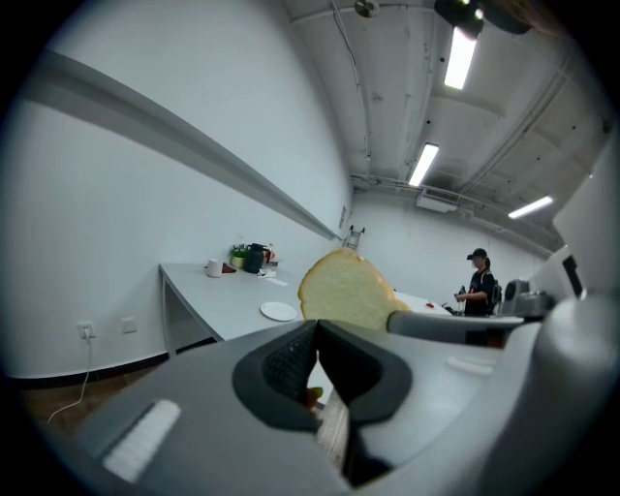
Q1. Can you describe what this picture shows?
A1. A gripper is in the foreground with a slice of bread just beyond it, in a white-walled room with a long table, ceiling lights and a person in a black cap standing in the background.

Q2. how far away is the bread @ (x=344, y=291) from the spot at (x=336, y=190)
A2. Around 8.4 feet

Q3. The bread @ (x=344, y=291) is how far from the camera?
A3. Around 0.5 feet

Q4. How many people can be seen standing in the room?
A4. There is one person standing in the room.

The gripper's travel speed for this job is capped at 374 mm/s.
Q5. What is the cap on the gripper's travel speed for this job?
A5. 374 mm/s

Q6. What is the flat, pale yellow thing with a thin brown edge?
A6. It is a slice of bread.

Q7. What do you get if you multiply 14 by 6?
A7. 84

